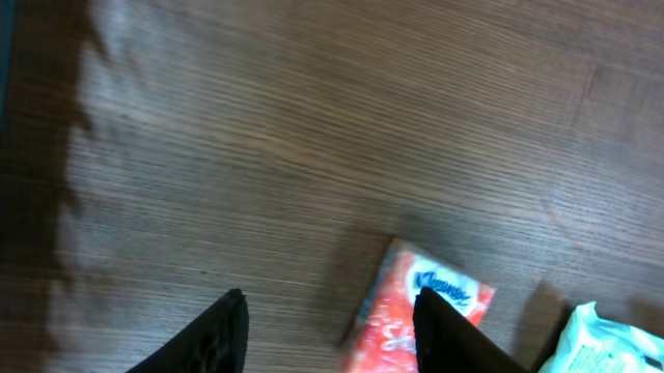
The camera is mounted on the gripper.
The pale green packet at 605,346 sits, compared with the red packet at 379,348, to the right in the photo.
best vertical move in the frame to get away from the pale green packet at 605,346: up
